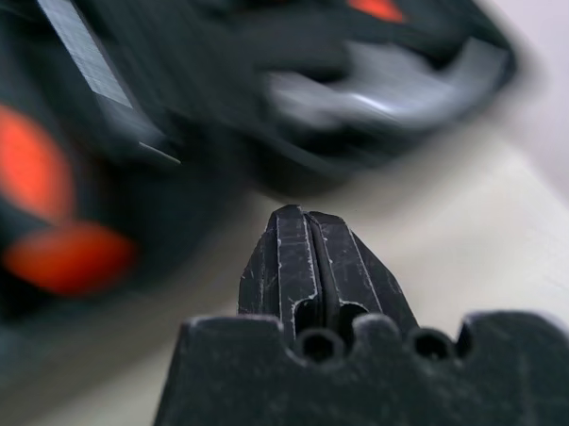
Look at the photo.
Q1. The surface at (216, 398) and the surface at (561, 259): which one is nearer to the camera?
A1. the surface at (216, 398)

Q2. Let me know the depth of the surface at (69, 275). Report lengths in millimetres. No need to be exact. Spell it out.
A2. ninety-two millimetres

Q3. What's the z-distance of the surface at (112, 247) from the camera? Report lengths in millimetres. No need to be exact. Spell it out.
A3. ninety-six millimetres

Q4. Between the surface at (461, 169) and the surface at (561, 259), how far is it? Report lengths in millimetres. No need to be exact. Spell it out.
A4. fifty-four millimetres

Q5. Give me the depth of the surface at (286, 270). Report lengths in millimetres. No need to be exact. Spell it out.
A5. seventy-two millimetres

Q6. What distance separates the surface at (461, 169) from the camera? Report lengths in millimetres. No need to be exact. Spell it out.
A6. one hundred sixty millimetres

